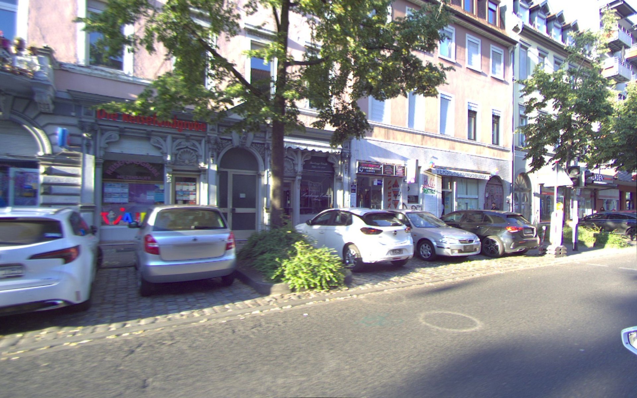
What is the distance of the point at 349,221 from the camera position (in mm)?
7970

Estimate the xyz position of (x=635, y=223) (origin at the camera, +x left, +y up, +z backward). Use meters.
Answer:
(-16.12, -1.08, -16.76)

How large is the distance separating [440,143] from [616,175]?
2033 cm

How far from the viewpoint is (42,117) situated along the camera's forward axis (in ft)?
30.3

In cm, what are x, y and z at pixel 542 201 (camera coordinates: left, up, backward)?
(-2083, 2, -3064)

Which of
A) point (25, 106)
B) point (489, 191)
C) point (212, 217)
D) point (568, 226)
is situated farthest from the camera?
point (489, 191)

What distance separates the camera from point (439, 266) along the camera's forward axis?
26.4ft

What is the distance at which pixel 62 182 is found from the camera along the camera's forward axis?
958 centimetres

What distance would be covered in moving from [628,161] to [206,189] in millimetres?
26594

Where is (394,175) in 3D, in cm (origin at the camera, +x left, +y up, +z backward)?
(-379, 126, -1674)

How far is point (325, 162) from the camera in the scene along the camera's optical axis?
14499 millimetres

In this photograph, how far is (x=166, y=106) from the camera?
6.24 metres

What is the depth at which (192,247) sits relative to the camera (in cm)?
555

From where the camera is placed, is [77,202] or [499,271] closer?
[499,271]

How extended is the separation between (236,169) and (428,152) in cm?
1037

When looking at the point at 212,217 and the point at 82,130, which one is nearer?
the point at 212,217

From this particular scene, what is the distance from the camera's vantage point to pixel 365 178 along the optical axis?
18844 millimetres

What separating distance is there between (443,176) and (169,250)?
17.0 m

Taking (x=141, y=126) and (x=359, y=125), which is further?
(x=141, y=126)

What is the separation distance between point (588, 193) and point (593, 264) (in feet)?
81.5

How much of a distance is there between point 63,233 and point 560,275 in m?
9.25

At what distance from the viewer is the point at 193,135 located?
11448 millimetres

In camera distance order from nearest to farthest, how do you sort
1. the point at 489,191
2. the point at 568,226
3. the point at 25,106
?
1. the point at 25,106
2. the point at 568,226
3. the point at 489,191
